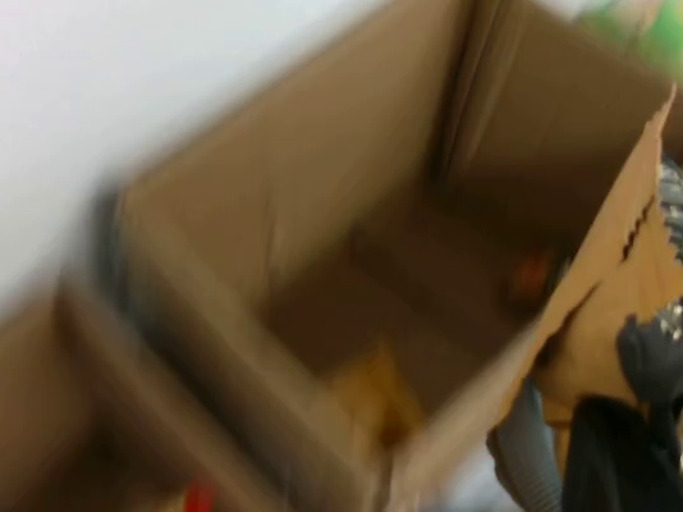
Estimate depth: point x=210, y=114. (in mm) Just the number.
382

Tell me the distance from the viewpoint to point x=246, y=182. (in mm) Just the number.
433

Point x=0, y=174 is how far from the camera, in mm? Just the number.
317

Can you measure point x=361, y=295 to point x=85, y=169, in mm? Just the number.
242

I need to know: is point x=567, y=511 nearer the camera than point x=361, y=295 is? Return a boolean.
true

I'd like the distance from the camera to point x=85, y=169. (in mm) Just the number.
351

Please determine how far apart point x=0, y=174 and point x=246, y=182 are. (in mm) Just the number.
144

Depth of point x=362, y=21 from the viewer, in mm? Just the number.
422

